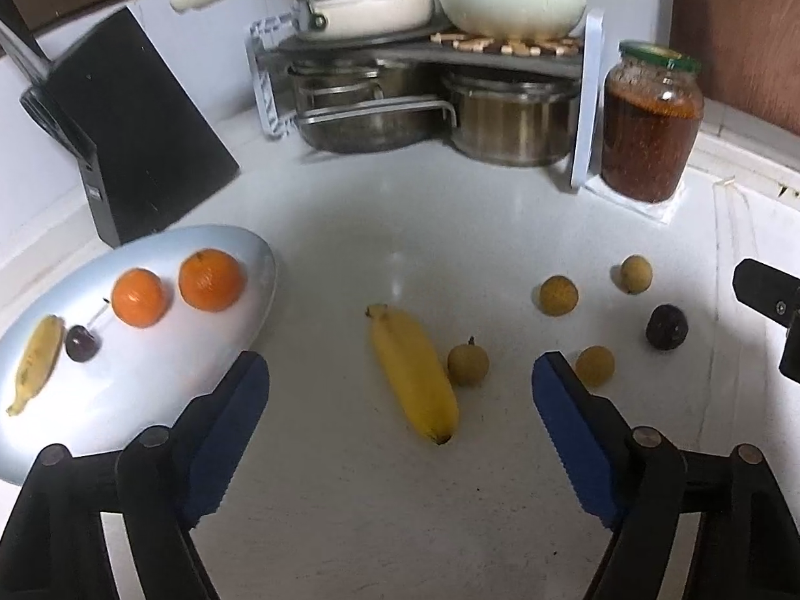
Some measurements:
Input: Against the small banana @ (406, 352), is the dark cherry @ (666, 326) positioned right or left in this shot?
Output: Right
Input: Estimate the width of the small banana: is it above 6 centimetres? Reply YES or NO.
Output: NO
